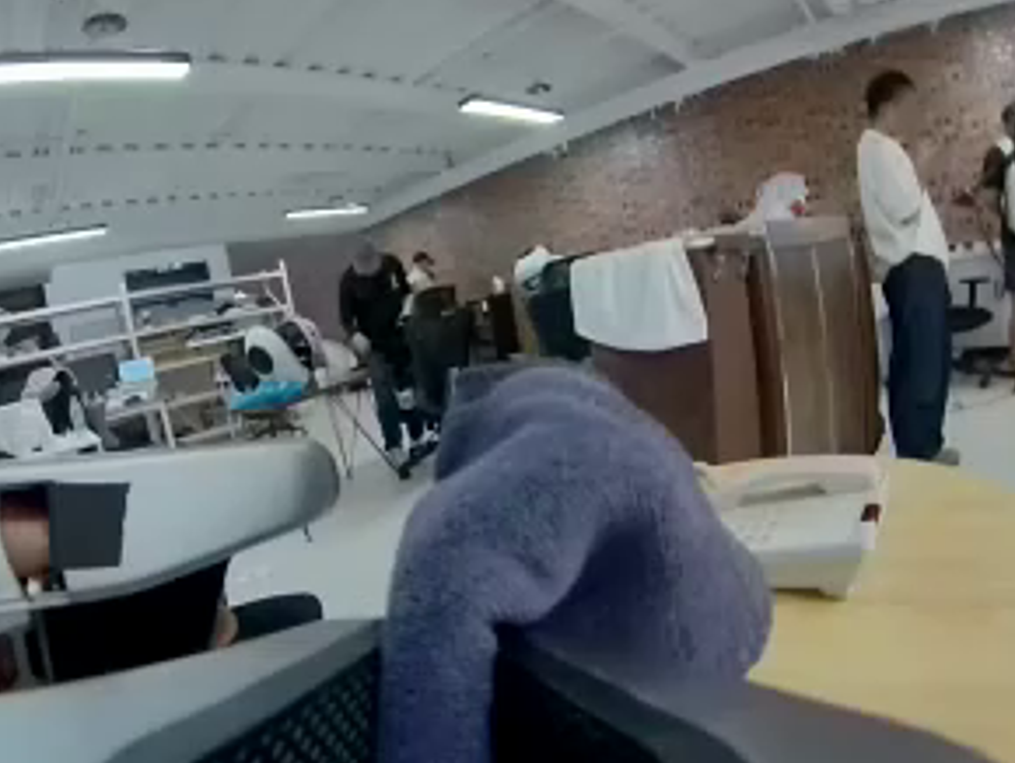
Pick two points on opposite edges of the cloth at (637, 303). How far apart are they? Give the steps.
Real size ≈ 22.7 cm
Edges: (627, 251), (646, 347)
Apparent size = √((646 - 627)² + (347 - 251)²) = 98 px
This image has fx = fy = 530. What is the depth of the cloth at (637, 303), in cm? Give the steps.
Distance from the camera = focal length × real size / apparent size = 530 × 22.7 / 98 = 122.8 cm
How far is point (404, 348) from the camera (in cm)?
326.5
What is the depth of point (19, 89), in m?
2.492
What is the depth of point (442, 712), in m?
0.083
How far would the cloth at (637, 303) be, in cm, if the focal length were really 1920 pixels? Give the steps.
Distance from the camera = focal length × real size / apparent size = 1920 × 22.7 / 98 = 444.7 cm
